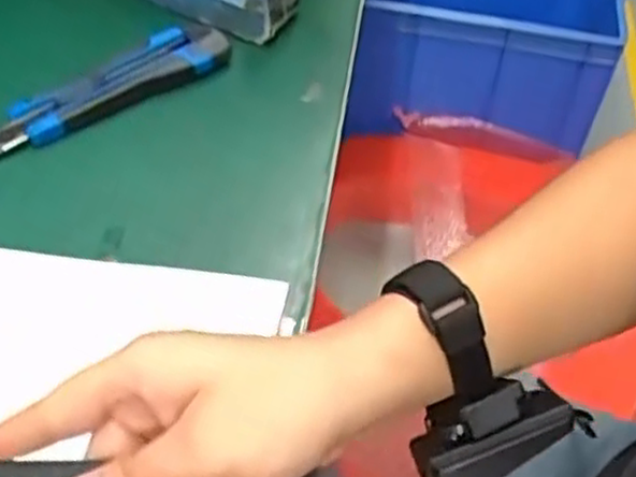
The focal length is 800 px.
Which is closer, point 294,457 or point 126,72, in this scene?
point 294,457

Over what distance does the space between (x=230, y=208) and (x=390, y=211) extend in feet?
2.939

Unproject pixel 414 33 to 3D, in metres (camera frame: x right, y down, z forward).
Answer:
(0.154, -0.328, 1.265)

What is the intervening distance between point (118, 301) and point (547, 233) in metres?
0.237

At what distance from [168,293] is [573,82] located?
40.56 inches

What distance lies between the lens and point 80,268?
0.457 meters

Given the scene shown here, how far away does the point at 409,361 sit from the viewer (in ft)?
1.061

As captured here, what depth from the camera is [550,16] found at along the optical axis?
69.15 inches

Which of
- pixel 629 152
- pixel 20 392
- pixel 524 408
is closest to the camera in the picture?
pixel 524 408

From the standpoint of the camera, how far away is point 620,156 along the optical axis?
0.378 meters

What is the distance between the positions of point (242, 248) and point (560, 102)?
3.331 feet

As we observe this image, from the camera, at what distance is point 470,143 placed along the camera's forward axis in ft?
4.577

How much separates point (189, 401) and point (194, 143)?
259 mm

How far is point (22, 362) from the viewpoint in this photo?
456mm

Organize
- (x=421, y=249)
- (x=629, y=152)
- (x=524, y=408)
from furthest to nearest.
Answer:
(x=421, y=249) > (x=629, y=152) > (x=524, y=408)

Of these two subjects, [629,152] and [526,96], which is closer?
[629,152]

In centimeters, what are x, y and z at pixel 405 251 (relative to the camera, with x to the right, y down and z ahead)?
(16.3, 2.4, 147.1)

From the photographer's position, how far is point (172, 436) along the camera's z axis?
301 mm

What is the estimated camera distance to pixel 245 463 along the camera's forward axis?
297 millimetres

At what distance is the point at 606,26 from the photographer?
173.7 cm

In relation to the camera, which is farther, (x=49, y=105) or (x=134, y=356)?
(x=49, y=105)

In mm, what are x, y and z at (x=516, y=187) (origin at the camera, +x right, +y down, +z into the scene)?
(352, -91, 1388)

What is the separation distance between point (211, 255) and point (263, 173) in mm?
76
